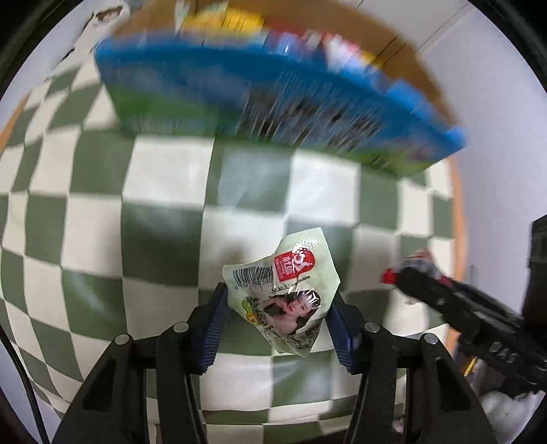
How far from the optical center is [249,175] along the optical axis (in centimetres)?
19.5

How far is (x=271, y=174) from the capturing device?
20.0cm

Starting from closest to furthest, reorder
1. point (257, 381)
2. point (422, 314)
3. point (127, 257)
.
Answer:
point (127, 257), point (257, 381), point (422, 314)

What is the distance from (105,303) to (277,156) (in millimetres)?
239

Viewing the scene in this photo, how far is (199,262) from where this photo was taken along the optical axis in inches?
7.32

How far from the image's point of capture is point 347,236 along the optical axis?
0.224 meters

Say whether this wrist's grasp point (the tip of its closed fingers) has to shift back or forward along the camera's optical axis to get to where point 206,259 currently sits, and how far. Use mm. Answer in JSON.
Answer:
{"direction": "forward", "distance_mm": 57}

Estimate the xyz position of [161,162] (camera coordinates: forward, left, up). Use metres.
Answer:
(0.172, 0.109, 0.066)

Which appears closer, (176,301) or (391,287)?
(176,301)

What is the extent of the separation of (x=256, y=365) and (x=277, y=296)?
0.531ft

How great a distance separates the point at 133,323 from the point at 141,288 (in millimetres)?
44

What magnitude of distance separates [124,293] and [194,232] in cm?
10.1

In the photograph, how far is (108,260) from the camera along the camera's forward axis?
0.518 feet

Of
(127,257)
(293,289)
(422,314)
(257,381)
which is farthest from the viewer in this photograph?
(422,314)

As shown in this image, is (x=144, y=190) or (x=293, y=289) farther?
(x=144, y=190)

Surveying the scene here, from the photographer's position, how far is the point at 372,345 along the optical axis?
0.213ft

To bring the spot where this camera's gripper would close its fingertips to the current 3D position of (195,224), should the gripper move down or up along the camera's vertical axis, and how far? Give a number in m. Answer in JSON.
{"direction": "up", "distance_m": 0.041}

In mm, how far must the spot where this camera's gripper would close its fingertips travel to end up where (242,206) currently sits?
93

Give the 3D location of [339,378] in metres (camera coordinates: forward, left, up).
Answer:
(0.226, -0.088, -0.203)

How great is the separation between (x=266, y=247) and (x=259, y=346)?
112 millimetres

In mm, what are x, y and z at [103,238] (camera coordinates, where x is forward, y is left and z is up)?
(156, 170, -7)

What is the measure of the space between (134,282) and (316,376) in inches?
9.52

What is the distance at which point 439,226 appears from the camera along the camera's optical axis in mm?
273

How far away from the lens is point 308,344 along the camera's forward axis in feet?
0.393

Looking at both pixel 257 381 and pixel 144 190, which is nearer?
pixel 144 190

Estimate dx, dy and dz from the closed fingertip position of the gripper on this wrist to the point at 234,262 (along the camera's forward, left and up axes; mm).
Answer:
(65, 39, 5)

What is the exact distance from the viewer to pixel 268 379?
0.209 meters
